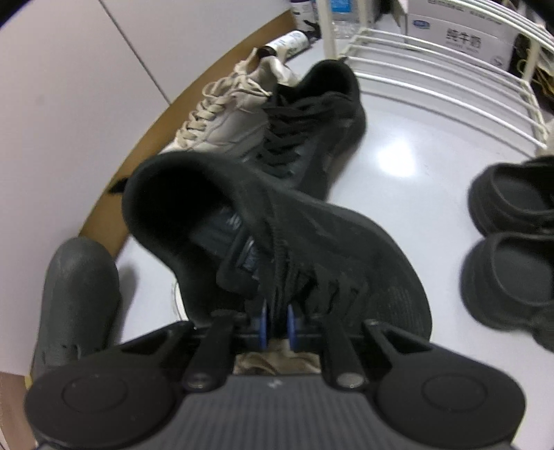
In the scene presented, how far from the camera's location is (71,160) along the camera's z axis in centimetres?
23.9

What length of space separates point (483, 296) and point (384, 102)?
0.338m

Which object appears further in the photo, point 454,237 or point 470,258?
point 454,237

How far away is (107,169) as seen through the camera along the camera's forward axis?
29.6cm

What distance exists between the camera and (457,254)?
24.2 cm

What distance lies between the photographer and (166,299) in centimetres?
31.1

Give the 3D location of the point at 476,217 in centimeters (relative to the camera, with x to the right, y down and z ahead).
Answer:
(24.4, -3.1, 24.1)

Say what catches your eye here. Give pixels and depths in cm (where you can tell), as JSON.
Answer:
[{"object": "beige sneaker", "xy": [222, 121], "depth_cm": 30.9}, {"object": "black sneaker", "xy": [311, 221]}]

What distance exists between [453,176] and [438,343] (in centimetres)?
21.8

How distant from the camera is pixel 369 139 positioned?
13.10 inches

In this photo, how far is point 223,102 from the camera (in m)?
0.291

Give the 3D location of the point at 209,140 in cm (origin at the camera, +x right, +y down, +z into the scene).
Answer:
(-9.2, -14.1, 32.4)

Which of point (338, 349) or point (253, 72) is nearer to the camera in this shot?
point (338, 349)

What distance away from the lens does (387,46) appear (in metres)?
0.436

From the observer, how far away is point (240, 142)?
0.339 m

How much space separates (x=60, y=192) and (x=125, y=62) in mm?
194

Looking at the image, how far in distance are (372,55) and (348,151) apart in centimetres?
32.6
